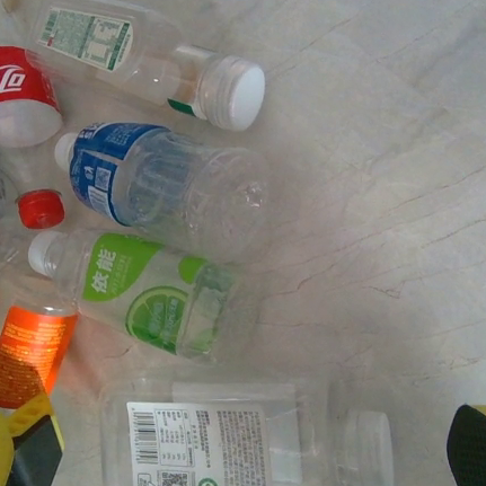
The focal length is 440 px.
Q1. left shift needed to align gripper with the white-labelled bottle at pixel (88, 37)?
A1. yes

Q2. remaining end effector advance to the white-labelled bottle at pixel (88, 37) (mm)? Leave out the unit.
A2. 240

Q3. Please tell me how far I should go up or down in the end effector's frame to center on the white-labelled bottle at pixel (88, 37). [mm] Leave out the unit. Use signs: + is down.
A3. -78

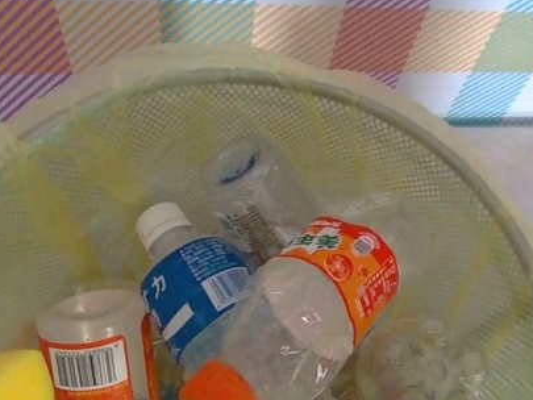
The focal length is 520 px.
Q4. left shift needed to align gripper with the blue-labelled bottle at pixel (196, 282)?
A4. yes

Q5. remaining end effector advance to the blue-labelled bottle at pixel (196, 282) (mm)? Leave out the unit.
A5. 151

